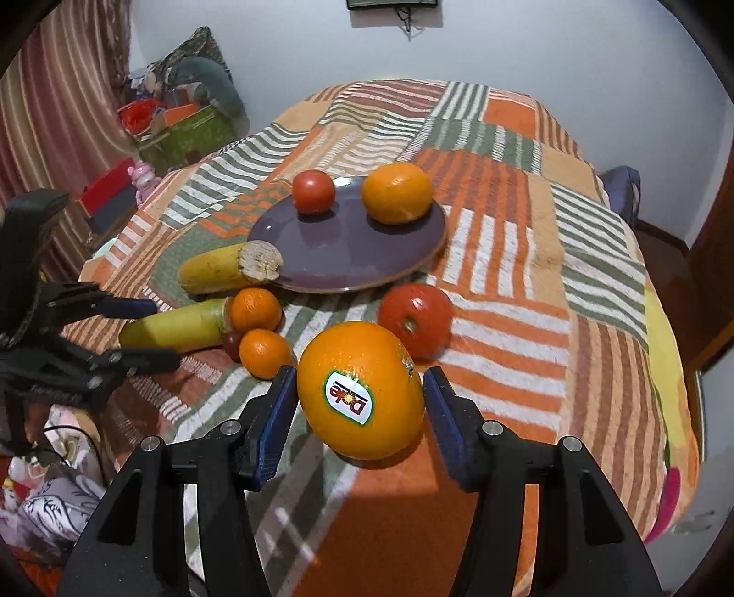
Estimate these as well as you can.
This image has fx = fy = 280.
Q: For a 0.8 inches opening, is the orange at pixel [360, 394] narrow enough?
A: no
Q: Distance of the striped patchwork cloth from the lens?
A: 6.6 inches
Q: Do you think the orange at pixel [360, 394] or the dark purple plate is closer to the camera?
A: the orange
